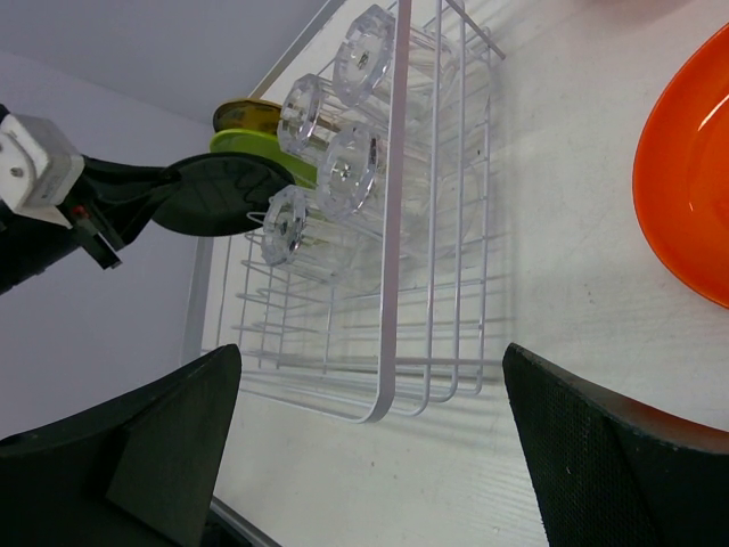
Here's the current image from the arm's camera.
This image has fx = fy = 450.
I wonder if the orange plate near <689, 182> is further away from the camera than pixel <628, 82>.
No
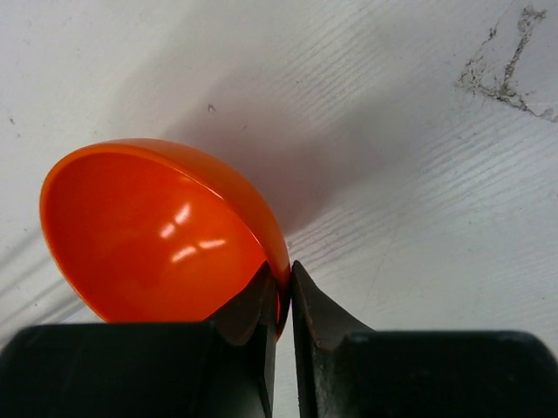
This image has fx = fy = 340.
I wonder if the bowl near <156, 232> is further away from the camera than pixel <286, 282>.
Yes
